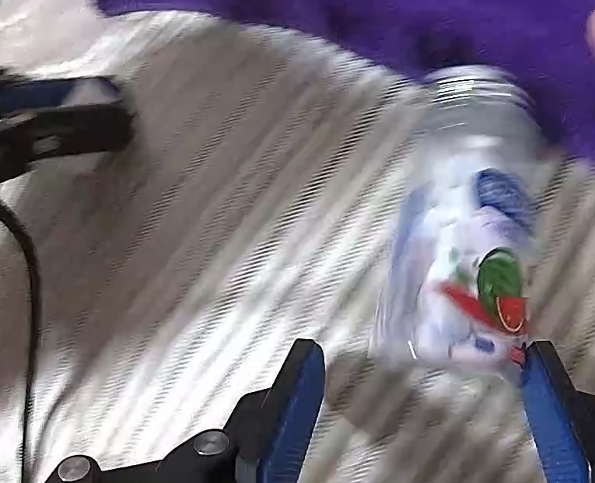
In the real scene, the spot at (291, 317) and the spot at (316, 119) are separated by 6.9 centimetres, point to point.
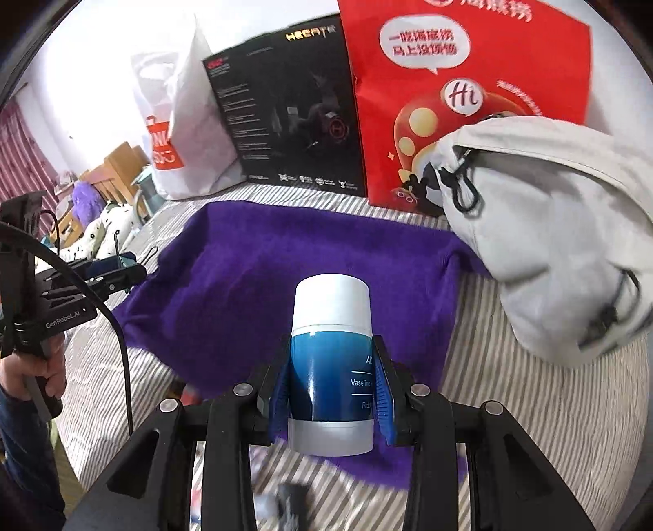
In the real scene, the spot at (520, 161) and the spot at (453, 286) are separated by 11.1 centimetres, point to point.
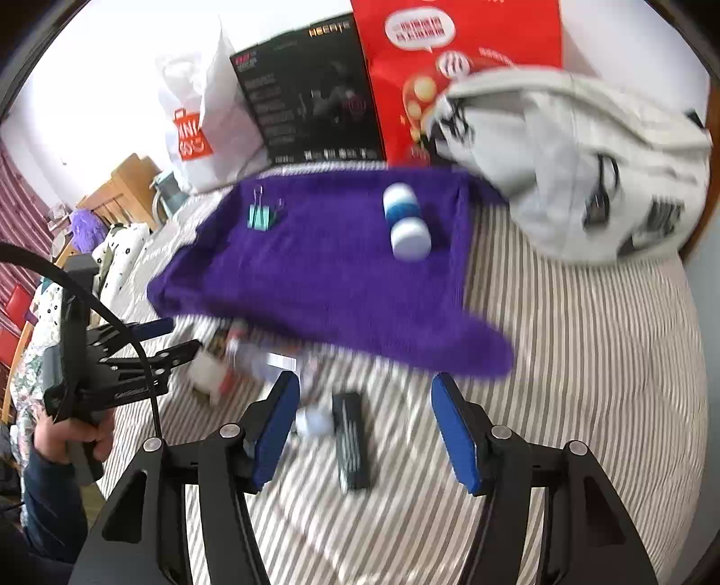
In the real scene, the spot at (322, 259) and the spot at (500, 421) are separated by 22.3 centimetres, point to point.
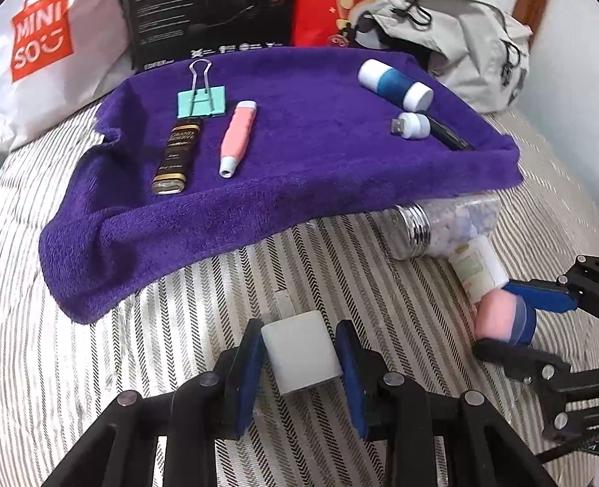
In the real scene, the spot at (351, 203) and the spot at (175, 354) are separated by 12.5 centimetres, point to point.
